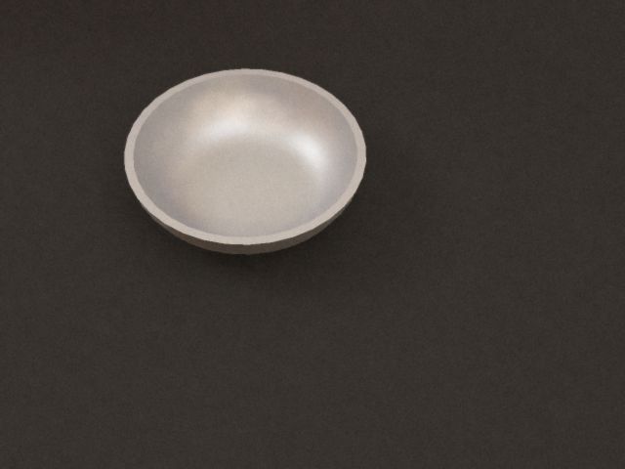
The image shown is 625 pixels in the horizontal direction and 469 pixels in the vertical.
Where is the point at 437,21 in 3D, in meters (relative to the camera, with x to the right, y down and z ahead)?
(0.054, -0.092, 0.406)

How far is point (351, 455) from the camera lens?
0.278 m

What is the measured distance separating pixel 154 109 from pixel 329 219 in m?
0.079

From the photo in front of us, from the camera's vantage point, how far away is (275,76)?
34.6 cm

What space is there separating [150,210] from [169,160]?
0.130 feet

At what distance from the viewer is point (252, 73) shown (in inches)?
13.64

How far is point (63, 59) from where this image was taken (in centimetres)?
38.4

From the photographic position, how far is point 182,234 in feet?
0.984

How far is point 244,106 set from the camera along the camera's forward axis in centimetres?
35.2

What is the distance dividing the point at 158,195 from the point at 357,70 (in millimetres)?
108

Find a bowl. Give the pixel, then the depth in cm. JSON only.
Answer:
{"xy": [245, 160], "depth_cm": 34.6}

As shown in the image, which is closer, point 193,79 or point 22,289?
point 22,289

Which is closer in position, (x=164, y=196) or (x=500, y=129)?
(x=164, y=196)

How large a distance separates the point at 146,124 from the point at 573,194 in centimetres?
15.7

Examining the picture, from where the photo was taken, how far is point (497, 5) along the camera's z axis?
1.359ft

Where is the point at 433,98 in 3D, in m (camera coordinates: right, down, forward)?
(0.048, -0.055, 0.376)

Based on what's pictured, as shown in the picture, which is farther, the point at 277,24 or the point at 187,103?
the point at 277,24

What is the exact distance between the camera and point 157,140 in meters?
0.337
